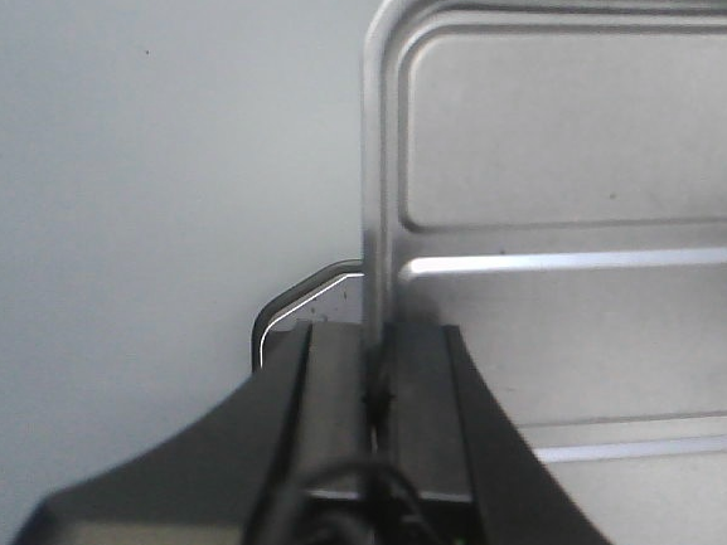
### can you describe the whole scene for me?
a dark gripper is at the bottom of the view, lined up with the rim of a silver, ridged metal tray on the right. a bit of another dark-rimmed, shiny object shows behind it, and the surface on the left is plain pale grey-blue.

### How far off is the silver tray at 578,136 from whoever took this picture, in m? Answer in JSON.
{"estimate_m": 0.126}

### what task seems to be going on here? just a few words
gripping the edge of a tray

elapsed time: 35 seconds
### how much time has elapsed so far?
35 seconds have elapsed so far.

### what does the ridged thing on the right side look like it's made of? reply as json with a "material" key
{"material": "metal"}

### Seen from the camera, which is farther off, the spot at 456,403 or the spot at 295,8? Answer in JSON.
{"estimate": "spot at 295,8"}

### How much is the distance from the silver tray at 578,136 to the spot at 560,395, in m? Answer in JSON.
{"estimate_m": 0.058}

